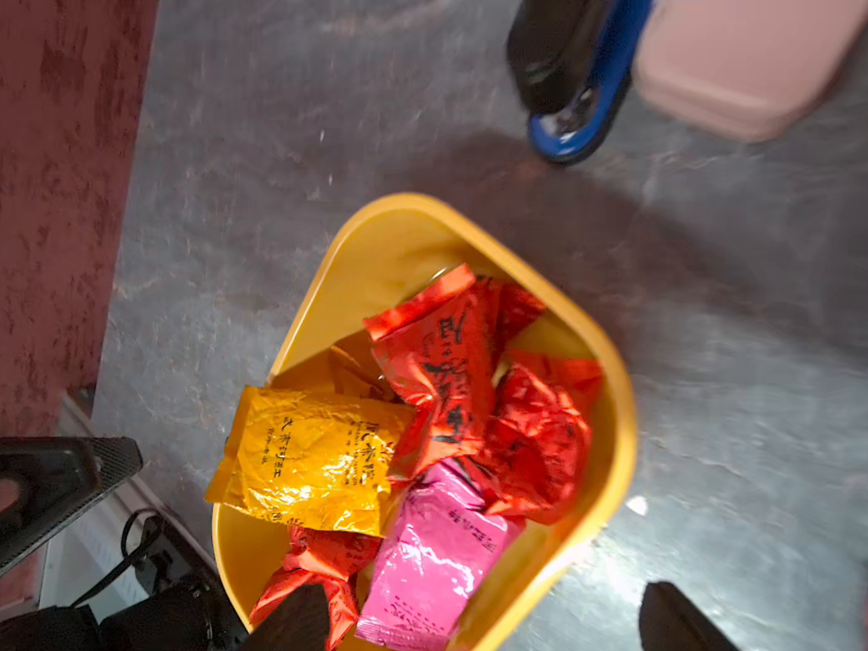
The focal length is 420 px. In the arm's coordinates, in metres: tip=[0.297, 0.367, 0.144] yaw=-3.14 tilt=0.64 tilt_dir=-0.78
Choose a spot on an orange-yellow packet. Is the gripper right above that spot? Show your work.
Orange-yellow packet: pixel (302, 472)
Where the gripper would land: (571, 513)
Offset right in the picture ≈ -0.119 m
Offset up in the picture ≈ 0.004 m
Picture right, in the arm's axes = (cos(yaw), sin(yaw)) = (cos(-3.14), sin(-3.14)) = (-1.000, -0.002)
Picture up, in the arm's axes = (-sin(yaw), cos(yaw)) = (0.002, -1.000)
Move = offset right · picture right + offset up · picture up = -0.119 · (-1.000, -0.002) + 0.004 · (0.002, -1.000) = (0.119, -0.004) m
Goal = tip + move = (0.297, 0.367) + (0.119, -0.004) = (0.416, 0.363) m
Distance to move = √(0.119² + (-0.004)²) = 0.119 m
Lined up (within 0.02 m)? 0.119 ≥ 0.02, so no
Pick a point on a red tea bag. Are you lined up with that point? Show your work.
Red tea bag: pixel (529, 464)
Where the gripper would land: (571, 513)
Offset right in the picture ≈ -0.023 m
Offset up in the picture ≈ 0.011 m
Picture right, in the arm's axes = (cos(yaw), sin(yaw)) = (cos(-3.14), sin(-3.14)) = (-1.000, -0.002)
Picture up, in the arm's axes = (-sin(yaw), cos(yaw)) = (0.002, -1.000)
Move = offset right · picture right + offset up · picture up = -0.023 · (-1.000, -0.002) + 0.011 · (0.002, -1.000) = (0.023, -0.011) m
Goal = tip + move = (0.297, 0.367) + (0.023, -0.011) = (0.320, 0.356) m
Distance to move = √(0.023² + (-0.011)²) = 0.025 m
Lined up (within 0.02 m)? 0.025 ≥ 0.02, so no
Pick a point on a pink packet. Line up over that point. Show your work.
Pink packet: pixel (445, 545)
Where the gripper would land: (571, 513)
Offset right in the picture ≈ -0.065 m
Offset up in the picture ≈ -0.030 m
Picture right, in the arm's axes = (cos(yaw), sin(yaw)) = (cos(-3.14), sin(-3.14)) = (-1.000, -0.002)
Picture up, in the arm's axes = (-sin(yaw), cos(yaw)) = (0.002, -1.000)
Move = offset right · picture right + offset up · picture up = -0.065 · (-1.000, -0.002) + (-0.030) · (0.002, -1.000) = (0.065, 0.030) m
Goal = tip + move = (0.297, 0.367) + (0.065, 0.030) = (0.362, 0.397) m
Distance to move = √(0.065² + 0.030²) = 0.072 m
Lined up before the move (within 0.02 m)? 0.072 ≥ 0.02, so no
